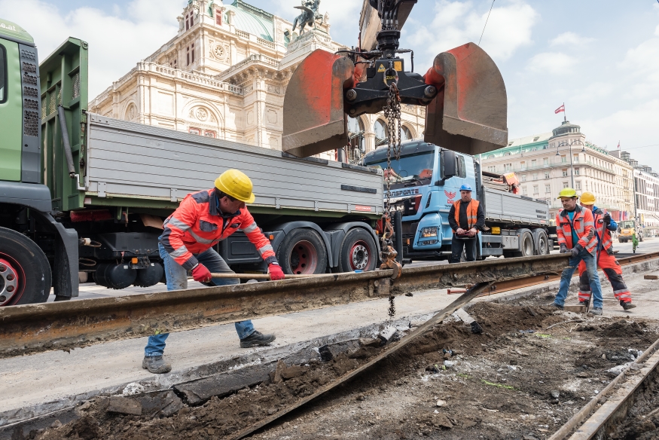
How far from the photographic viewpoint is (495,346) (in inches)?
181

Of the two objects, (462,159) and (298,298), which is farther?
(462,159)

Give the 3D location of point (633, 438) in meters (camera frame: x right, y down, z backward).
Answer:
(1.70, 1.22, -2.56)

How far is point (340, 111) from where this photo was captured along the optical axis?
457 centimetres

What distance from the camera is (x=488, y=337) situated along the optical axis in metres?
4.85

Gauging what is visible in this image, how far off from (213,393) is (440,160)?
7764 mm

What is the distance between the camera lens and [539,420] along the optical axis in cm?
282

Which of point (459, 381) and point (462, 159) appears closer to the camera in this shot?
point (459, 381)

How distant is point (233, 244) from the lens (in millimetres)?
6859

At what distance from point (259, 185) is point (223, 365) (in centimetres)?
381

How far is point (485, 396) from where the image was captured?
10.6ft

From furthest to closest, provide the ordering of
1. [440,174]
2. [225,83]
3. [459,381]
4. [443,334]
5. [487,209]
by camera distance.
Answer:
[225,83], [487,209], [440,174], [443,334], [459,381]

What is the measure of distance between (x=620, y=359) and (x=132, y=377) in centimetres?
406

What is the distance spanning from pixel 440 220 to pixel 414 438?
737cm

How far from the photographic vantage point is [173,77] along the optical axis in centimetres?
3200

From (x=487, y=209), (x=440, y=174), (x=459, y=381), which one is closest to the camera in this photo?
(x=459, y=381)

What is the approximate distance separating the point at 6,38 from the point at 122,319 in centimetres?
442

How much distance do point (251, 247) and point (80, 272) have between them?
236 cm

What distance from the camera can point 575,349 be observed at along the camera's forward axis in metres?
4.44

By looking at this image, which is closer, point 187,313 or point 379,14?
point 187,313

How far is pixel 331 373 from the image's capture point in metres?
3.74

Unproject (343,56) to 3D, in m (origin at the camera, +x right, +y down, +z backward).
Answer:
(0.14, -1.64, -4.60)

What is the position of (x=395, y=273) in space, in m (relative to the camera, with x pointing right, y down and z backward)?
(0.49, 0.39, -3.39)
